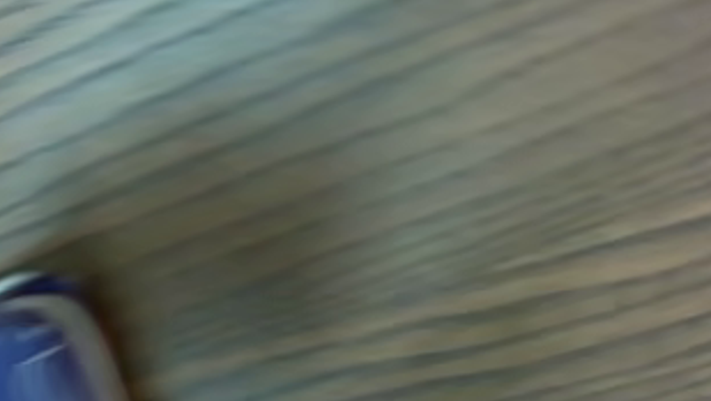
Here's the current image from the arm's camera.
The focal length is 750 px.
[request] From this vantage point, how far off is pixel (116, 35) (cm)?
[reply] 18.8 centimeters.
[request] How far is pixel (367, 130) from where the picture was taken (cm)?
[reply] 20.2 centimeters.
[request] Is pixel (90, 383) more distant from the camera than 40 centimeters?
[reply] No.
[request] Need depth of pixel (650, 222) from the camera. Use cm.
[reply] 21.9 centimeters.
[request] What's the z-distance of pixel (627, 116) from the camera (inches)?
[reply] 8.4 inches.
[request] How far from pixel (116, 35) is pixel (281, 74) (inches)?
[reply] 1.7 inches.
